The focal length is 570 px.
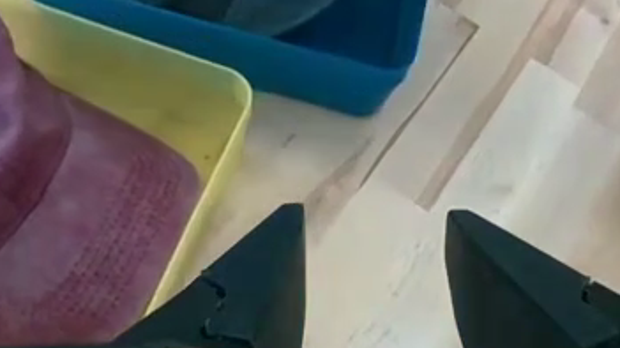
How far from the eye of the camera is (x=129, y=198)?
0.310m

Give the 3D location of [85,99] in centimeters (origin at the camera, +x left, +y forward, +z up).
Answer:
(14.5, 37.4, 4.9)

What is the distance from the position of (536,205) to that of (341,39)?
0.177 m

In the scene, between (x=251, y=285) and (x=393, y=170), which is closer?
(x=251, y=285)

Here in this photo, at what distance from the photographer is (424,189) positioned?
369 mm

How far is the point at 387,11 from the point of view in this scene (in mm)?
427

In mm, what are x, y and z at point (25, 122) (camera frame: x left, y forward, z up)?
(142, 289, 26)

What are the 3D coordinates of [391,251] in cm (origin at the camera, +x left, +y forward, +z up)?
(-5.0, 35.0, -4.7)

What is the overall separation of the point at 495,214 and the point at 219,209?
0.572 feet

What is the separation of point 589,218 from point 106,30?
326mm

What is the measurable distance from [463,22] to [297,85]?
0.501 feet

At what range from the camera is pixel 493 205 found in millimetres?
368

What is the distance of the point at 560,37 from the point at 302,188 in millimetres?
239

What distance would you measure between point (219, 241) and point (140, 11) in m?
0.144

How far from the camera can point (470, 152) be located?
38.2 centimetres

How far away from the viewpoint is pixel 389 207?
0.362m

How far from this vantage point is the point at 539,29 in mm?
432

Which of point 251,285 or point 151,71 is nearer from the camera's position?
point 251,285

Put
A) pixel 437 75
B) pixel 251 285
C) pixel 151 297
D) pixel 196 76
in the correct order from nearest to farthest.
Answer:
pixel 251 285 → pixel 151 297 → pixel 196 76 → pixel 437 75

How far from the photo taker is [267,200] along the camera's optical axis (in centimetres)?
35.8

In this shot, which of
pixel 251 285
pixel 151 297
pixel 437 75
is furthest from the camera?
pixel 437 75

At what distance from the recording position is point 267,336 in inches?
2.73

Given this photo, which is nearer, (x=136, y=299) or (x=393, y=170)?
(x=136, y=299)
